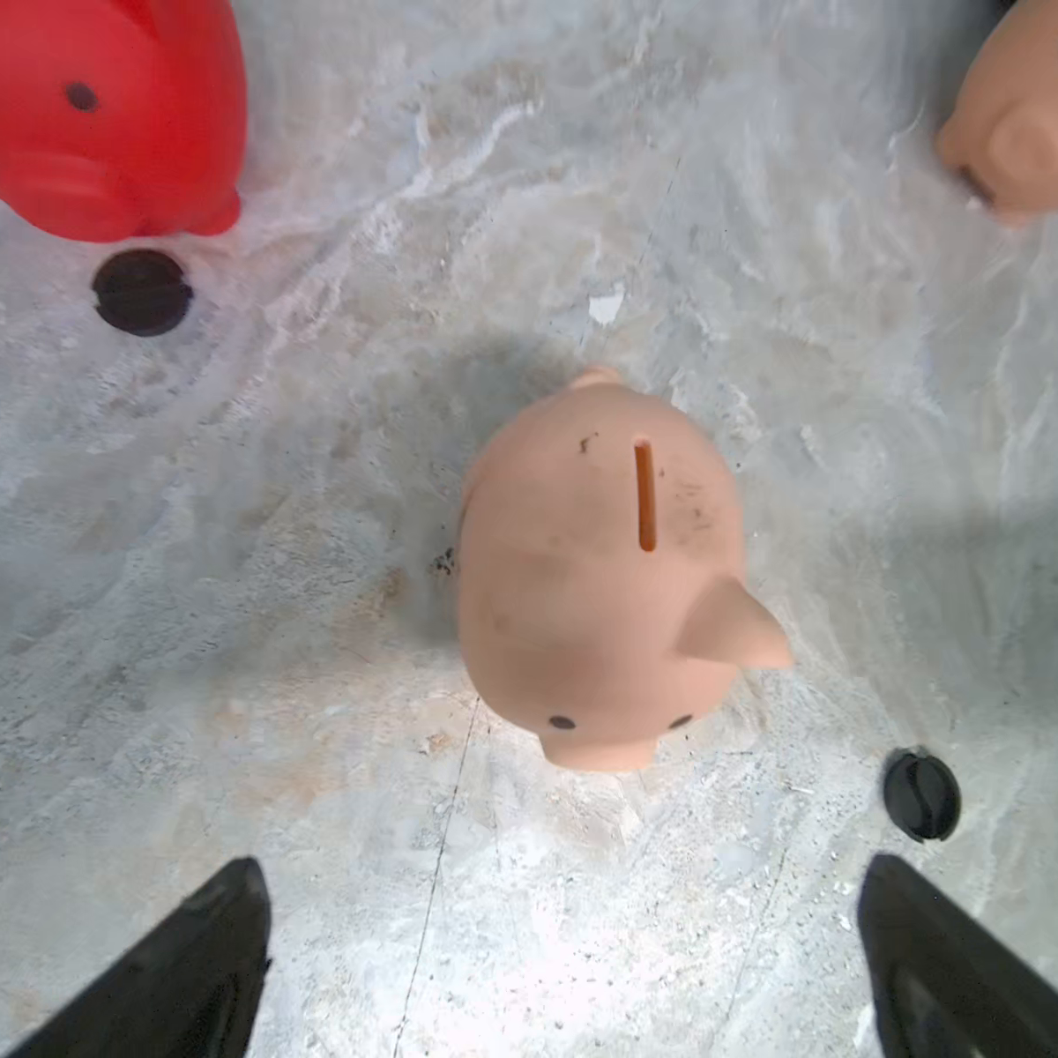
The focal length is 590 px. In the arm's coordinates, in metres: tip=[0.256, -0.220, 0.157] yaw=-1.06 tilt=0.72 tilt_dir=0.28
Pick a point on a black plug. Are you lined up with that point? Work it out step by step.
Black plug: pixel (143, 292)
Spot straight below the gripper: (489, 761)
Offset right in the image ≈ -0.150 m
Offset up in the image ≈ 0.180 m
Image right, in the arm's axes = (cos(yaw), sin(yaw)) = (cos(-1.06), sin(-1.06)) = (0.489, -0.872)
Image up, in the arm's axes = (-sin(yaw), cos(yaw)) = (0.872, 0.489)
Move = offset right · image right + offset up · image up = -0.150 · (0.489, -0.872) + 0.180 · (0.872, 0.489) = (0.084, 0.219) m
Goal = tip + move = (0.256, -0.220) + (0.084, 0.219) = (0.340, -0.001) m
Distance to move = √(0.084² + 0.219²) = 0.235 m
Lined up (within 0.02 m)? 0.235 ≥ 0.02, so no
